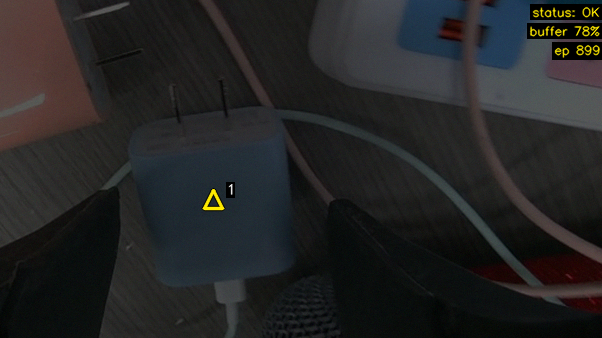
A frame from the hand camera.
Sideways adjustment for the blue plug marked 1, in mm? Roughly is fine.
2 mm to the left
